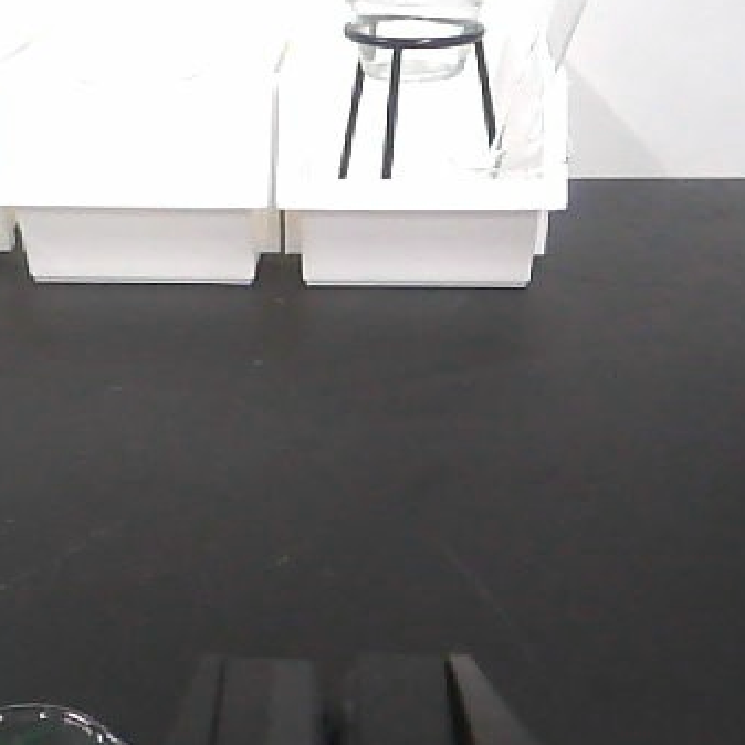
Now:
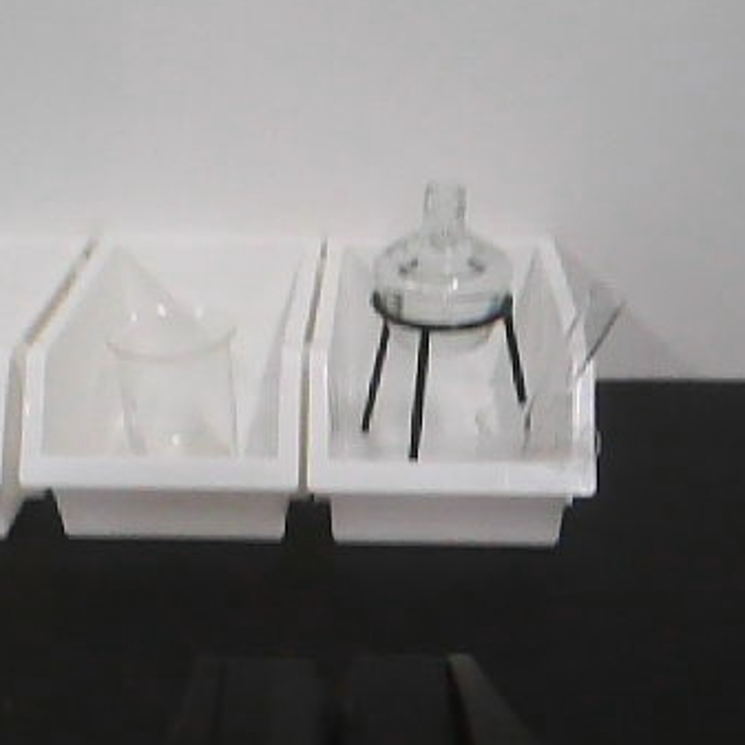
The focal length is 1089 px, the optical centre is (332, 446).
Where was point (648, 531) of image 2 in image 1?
[621, 275]
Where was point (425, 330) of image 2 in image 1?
[397, 50]
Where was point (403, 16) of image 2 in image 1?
out of view
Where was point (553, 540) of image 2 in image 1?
[525, 280]
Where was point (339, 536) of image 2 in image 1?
[310, 277]
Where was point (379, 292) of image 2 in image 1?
[351, 22]
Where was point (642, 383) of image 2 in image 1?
[614, 180]
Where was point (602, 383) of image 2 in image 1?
[575, 181]
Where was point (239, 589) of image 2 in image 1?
[208, 313]
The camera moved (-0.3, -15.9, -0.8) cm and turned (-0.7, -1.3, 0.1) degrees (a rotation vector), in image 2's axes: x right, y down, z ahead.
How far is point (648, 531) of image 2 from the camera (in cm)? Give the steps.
Match in image 1: (621, 275)
Lens distortion: small
With the camera's turn undone = (621, 275) rotated by (0.7, 1.3, -0.1) degrees = (648, 260)
Disparity in y = 260 − 531 = -271 px
Pixels from centre = 260 − 446 = -186 px
Depth = (focal length × move down − pixels from centre × move ahead) ÷ disparity = (1089 × (-15.9) − (-186) × (-0.8)) ÷ (-271) = (-17315.1 − 148.8) ÷ (-271) = -17463.9 ÷ (-271) = 64.4 cm
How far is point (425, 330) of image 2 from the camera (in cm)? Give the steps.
Match in image 1: (397, 50)
Lens distortion: small
With the camera's turn undone = (397, 50) rotated by (0.7, 1.3, -0.1) degrees = (421, 34)
Disparity in y = 34 − 330 = -296 px
Pixels from centre = 34 − 446 = -412 px
Depth = (focal length × move down − pixels from centre × move ahead) ÷ disparity = (1089 × (-15.9) − (-412) × (-0.8)) ÷ (-296) = (-17315.1 − 329.6) ÷ (-296) = -17644.7 ÷ (-296) = 59.6 cm
